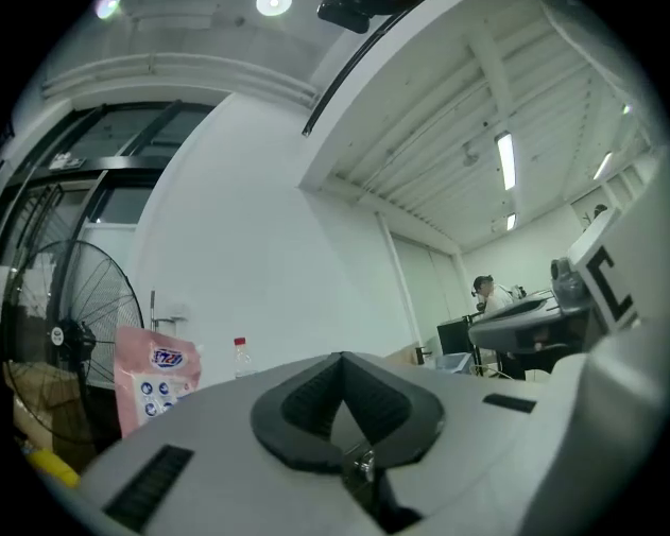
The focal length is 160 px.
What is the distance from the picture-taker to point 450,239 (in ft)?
12.656

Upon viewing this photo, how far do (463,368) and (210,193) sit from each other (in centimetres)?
234.0

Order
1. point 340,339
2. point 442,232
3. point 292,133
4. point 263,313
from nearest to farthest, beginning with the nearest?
point 263,313 → point 340,339 → point 292,133 → point 442,232

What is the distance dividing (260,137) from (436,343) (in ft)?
12.220

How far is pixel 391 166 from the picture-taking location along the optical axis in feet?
5.415

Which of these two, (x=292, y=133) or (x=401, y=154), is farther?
(x=292, y=133)

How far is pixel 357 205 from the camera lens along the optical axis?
1920 mm

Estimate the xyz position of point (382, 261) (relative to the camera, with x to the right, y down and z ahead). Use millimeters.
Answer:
(542, -73, 1774)

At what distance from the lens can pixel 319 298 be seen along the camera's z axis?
1150 mm

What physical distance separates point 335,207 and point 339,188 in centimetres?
24.8

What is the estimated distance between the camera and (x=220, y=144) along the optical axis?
112.8cm

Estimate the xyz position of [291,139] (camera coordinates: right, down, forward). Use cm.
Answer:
(-57.7, -169.8, 175.5)

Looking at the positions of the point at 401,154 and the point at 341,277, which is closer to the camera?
the point at 341,277

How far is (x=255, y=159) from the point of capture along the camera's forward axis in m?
1.295

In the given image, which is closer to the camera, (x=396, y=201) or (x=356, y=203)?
(x=356, y=203)

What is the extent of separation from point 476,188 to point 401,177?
5.149 feet

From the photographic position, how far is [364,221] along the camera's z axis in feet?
6.200

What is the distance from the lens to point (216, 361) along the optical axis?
659mm

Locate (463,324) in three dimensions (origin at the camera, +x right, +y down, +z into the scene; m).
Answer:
(1.640, 0.716, 1.652)

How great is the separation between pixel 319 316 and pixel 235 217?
929 mm

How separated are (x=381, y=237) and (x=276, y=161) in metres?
1.492

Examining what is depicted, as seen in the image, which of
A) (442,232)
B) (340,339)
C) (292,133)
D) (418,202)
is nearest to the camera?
(340,339)

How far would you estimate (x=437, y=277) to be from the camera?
302.1 centimetres
